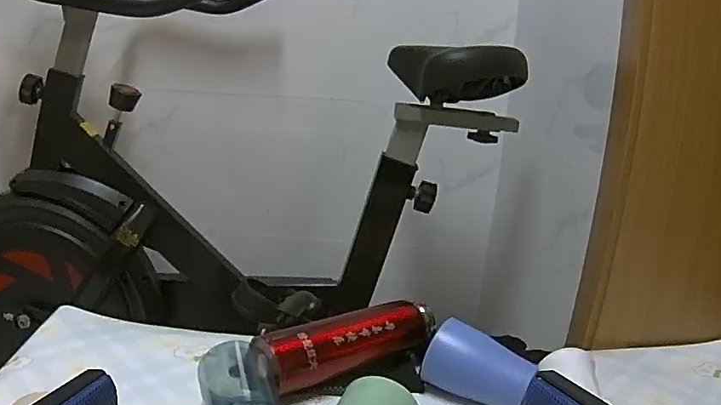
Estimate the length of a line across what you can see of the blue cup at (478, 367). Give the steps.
Actual size ≈ 6.6 cm
Edges: (465, 400), (491, 337)
Size in pixels = √((491 − 465)² + (400 − 337)²) = 68 px
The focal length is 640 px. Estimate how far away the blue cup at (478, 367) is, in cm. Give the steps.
Depth = focal length × actual size / size in pixels = 640 × 6.6 / 68 = 62.1 cm
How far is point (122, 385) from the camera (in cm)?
58.8
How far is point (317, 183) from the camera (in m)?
1.34
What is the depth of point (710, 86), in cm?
64.4
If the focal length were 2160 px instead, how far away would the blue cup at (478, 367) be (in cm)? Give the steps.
Depth = focal length × actual size / size in pixels = 2160 × 6.6 / 68 = 209.6 cm
